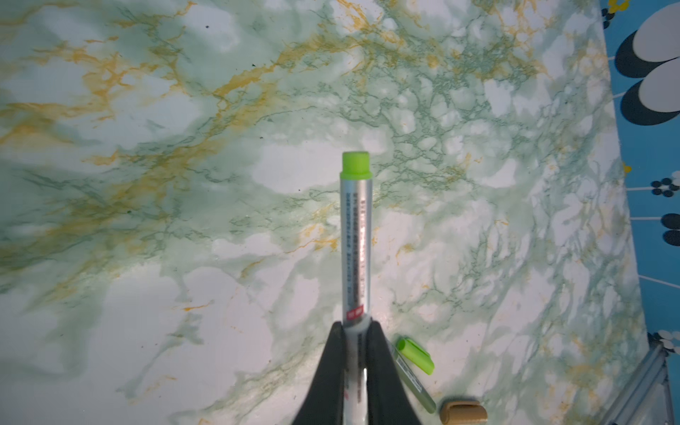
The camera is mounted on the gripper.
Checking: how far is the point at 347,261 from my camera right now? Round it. 0.08m.
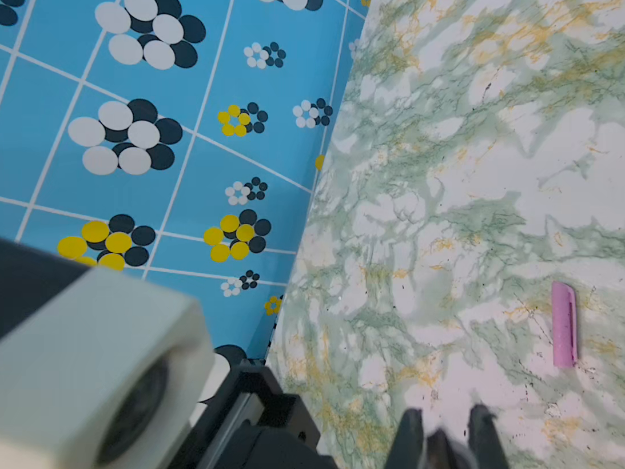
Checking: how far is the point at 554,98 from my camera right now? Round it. 0.28m.
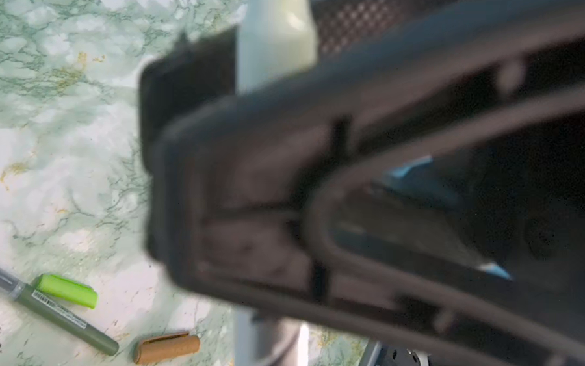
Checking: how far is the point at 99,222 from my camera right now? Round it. 0.34m.
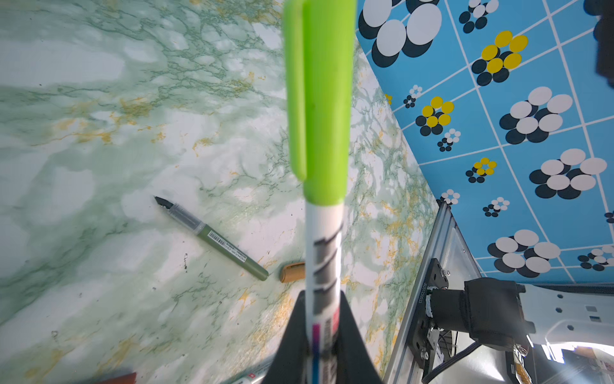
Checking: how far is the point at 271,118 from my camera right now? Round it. 0.29m.
